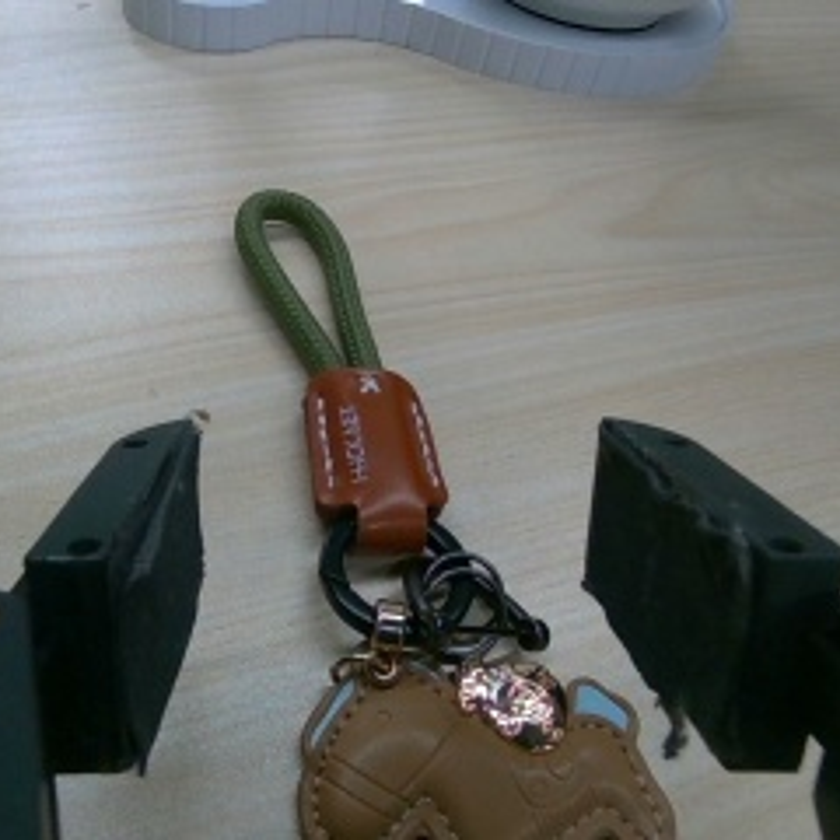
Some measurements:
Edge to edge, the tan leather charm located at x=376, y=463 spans 2cm.
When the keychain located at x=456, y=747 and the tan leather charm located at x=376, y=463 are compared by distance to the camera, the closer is the keychain.
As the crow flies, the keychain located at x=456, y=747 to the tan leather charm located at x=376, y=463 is 5cm.
